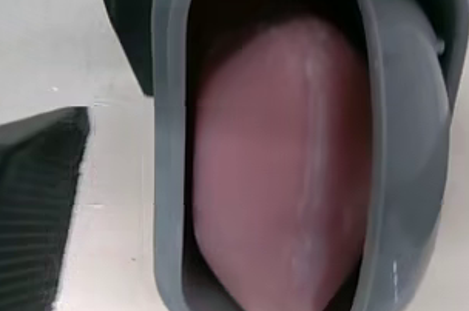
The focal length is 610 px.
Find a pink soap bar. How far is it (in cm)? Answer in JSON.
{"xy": [281, 120], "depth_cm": 6.8}
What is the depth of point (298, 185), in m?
0.07
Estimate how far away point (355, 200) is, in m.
0.07
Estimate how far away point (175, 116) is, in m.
0.08
